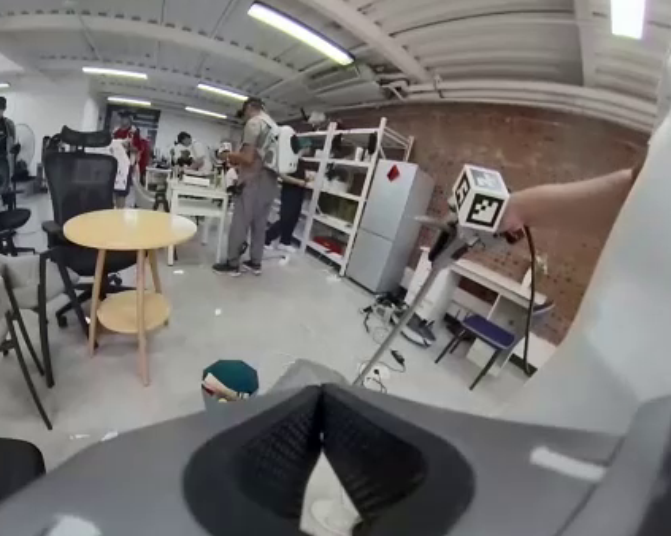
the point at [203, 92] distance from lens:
427.0 centimeters.
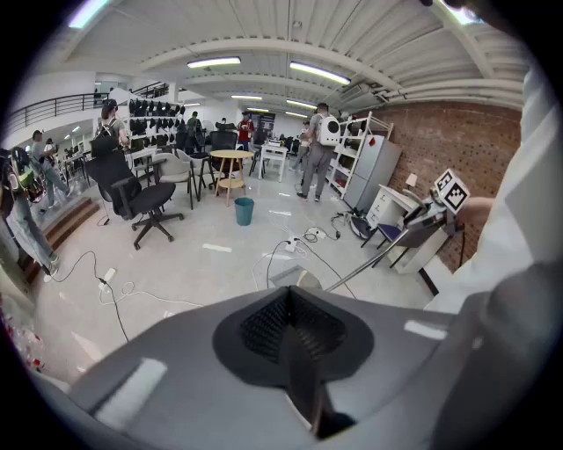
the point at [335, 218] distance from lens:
208.1 centimeters.
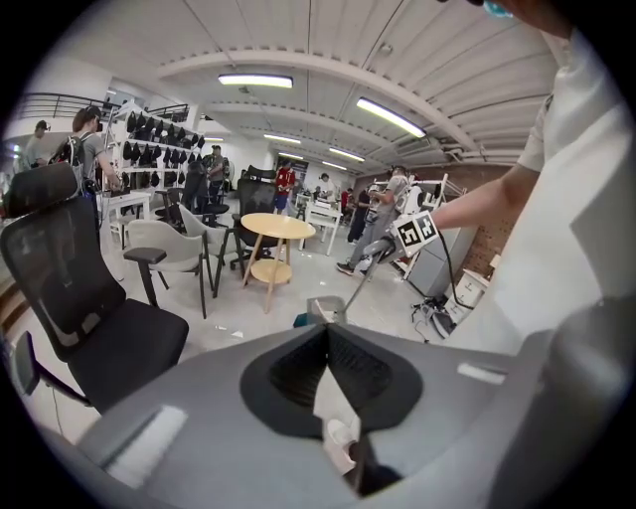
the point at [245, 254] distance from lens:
183.5 centimeters.
